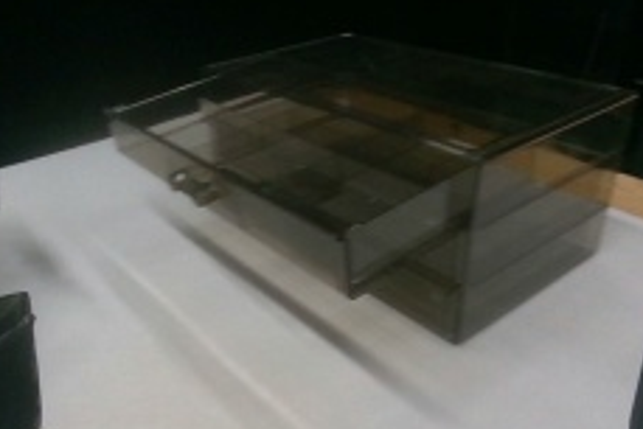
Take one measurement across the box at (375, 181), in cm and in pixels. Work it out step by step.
Physical size ≈ 30.5 cm
Edges: (110, 127), (599, 228)
Size in pixels = √((599 - 110)² + (228 - 127)²) = 499 px
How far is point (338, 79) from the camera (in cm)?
46.5
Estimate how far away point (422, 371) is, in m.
0.308
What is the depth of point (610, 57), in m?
1.378
